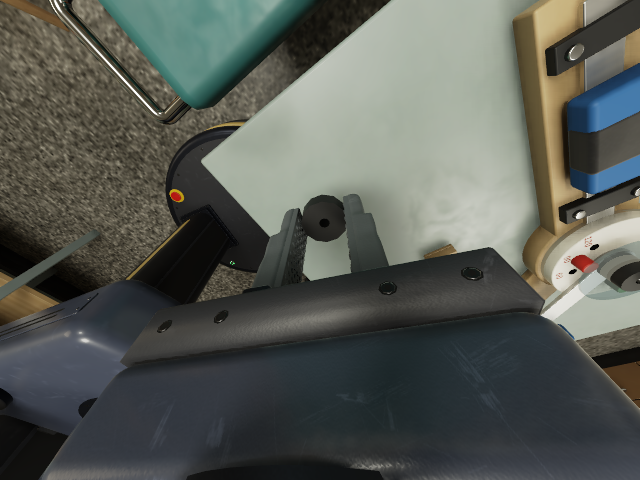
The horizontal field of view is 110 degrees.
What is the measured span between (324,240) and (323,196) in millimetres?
30

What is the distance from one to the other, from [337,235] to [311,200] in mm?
29

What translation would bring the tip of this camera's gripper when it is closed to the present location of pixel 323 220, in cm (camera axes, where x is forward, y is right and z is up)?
(0.0, -0.1, -0.4)

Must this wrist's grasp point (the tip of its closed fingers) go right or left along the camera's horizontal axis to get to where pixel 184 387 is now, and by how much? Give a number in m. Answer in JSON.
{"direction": "left", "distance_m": 0.035}

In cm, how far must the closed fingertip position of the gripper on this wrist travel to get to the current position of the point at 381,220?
9.4

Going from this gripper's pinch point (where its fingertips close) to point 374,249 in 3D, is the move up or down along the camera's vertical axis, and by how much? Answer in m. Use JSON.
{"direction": "down", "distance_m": 0.021}

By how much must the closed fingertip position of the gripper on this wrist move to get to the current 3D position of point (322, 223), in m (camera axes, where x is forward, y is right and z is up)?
(-0.003, -0.001, -0.006)

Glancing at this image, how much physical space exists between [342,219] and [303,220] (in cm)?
2.5

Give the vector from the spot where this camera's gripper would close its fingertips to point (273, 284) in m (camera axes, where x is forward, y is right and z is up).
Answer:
(-0.060, -0.023, -0.036)

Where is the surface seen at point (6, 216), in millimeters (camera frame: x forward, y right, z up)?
(1153, -1595, 120)

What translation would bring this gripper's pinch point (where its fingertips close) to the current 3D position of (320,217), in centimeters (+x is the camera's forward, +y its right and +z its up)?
(-1.1, -0.3, -0.3)

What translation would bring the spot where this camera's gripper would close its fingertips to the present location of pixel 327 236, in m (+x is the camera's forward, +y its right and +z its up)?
(-0.003, 0.002, -0.015)

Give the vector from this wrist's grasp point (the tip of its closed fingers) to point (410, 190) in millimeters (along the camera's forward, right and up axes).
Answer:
(55, 81, 28)

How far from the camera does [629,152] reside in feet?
0.477

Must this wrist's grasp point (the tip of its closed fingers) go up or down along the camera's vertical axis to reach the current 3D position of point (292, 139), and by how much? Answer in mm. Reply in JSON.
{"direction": "up", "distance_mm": 66}

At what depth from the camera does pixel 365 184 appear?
0.207m

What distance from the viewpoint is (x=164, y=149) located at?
94.8 centimetres

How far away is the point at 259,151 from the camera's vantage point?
19.3cm

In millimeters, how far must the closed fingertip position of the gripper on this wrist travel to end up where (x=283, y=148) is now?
78

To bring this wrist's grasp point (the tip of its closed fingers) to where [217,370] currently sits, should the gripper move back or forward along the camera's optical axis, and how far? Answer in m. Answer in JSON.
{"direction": "back", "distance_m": 0.101}
